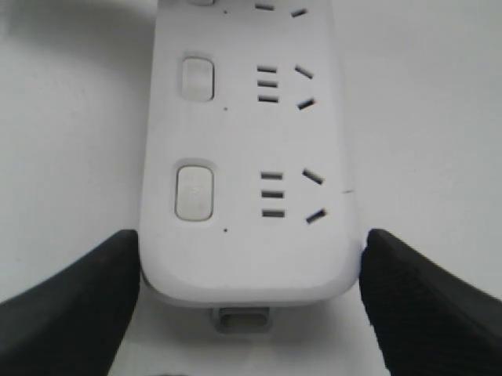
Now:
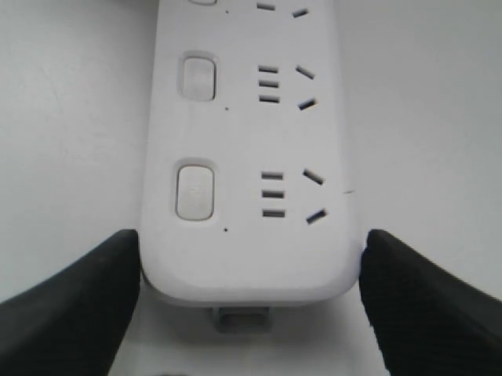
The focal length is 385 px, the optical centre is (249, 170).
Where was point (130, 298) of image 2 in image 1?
on the gripper
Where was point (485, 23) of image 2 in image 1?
out of view
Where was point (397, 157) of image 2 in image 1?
[414, 162]
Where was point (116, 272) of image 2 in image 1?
on the gripper
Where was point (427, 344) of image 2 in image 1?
on the gripper
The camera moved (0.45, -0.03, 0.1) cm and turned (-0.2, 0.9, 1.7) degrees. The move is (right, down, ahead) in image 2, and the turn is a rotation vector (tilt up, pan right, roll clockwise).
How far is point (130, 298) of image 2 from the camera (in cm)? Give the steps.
Match in image 1: it moves with the camera, so can't triangulate
Depth ≈ 11.0 cm
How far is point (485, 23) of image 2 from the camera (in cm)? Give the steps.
Match in image 1: out of view, so can't triangulate
Depth ≈ 21.5 cm
